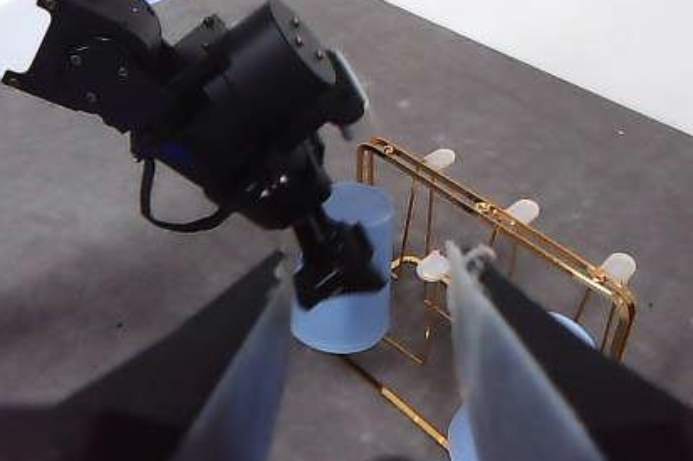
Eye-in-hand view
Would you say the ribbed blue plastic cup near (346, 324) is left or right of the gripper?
left

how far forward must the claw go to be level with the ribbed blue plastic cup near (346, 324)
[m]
approx. 0.340 m

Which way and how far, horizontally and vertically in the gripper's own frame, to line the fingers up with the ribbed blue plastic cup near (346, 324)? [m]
left 0.026 m, then down 0.261 m

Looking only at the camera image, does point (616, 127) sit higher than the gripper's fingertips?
yes

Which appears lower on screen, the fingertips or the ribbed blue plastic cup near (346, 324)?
the ribbed blue plastic cup near (346, 324)

